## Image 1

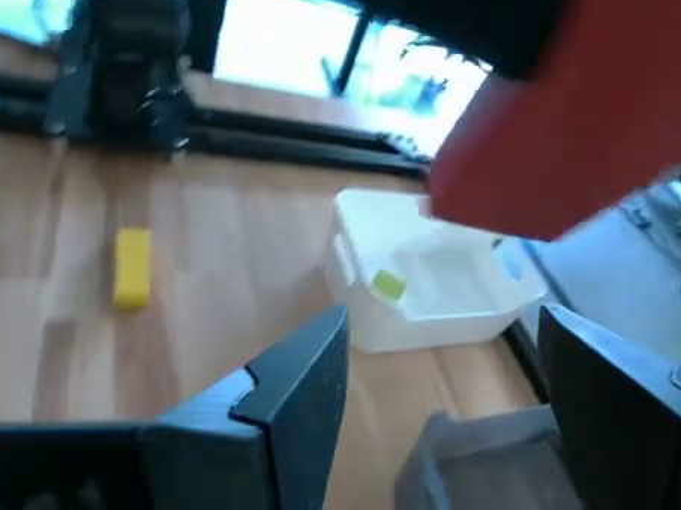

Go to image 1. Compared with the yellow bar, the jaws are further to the right in the image.
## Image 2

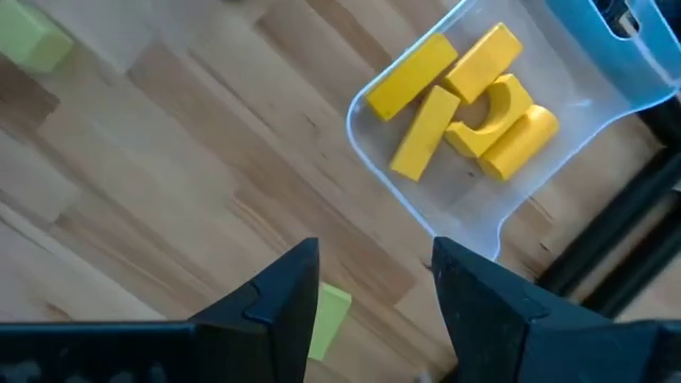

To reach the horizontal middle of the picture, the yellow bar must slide left.
